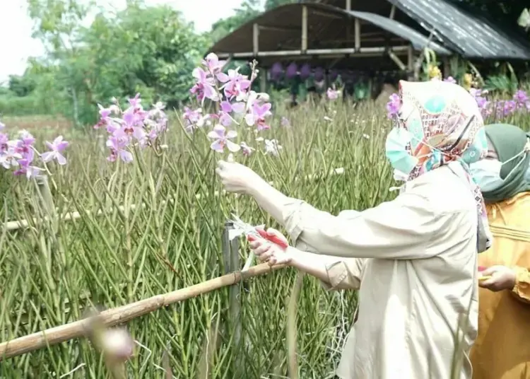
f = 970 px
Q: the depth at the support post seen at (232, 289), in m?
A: 3.001 metres
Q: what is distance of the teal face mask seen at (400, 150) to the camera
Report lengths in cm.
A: 256.2 centimetres
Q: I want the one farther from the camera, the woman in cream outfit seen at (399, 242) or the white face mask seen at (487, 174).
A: the white face mask
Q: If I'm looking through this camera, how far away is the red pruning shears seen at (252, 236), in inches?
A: 105.4 inches
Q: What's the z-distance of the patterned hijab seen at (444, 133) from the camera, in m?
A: 2.493 metres
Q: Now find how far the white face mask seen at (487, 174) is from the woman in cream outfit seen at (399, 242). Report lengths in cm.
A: 79.4 centimetres
